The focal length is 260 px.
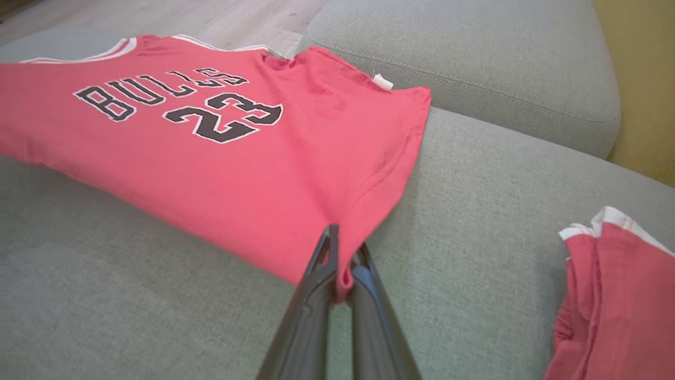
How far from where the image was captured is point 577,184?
24.6cm

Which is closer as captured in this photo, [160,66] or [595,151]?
[160,66]

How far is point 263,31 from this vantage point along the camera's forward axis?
42.35 inches

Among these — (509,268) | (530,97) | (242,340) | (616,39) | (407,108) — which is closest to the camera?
(242,340)

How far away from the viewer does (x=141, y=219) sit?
7.80 inches

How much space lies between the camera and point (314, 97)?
269mm

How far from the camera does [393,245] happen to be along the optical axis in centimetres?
19.4

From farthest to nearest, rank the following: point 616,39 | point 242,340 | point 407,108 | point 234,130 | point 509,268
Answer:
1. point 616,39
2. point 407,108
3. point 234,130
4. point 509,268
5. point 242,340

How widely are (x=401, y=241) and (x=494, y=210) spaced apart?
0.090 metres

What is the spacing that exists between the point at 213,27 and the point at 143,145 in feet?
4.001

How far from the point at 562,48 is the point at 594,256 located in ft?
1.437

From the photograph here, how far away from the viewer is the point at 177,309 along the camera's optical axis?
168 mm

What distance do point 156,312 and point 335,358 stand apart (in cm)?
12.0

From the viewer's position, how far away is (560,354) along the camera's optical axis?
14.3cm

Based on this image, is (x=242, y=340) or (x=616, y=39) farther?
(x=616, y=39)

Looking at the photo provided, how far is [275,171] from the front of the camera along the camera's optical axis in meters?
0.198

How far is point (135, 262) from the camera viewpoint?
0.600 feet

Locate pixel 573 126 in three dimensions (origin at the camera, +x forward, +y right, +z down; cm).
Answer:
(36.7, 34.7, -12.4)

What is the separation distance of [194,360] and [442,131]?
29.0cm

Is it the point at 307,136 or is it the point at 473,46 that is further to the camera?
the point at 473,46

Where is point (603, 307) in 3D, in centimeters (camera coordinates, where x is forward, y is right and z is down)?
(13.1, 14.2, 5.1)

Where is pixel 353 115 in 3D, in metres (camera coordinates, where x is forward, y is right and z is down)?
(0.250, 0.016, -0.093)

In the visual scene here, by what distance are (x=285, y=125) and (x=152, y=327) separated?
18.3cm
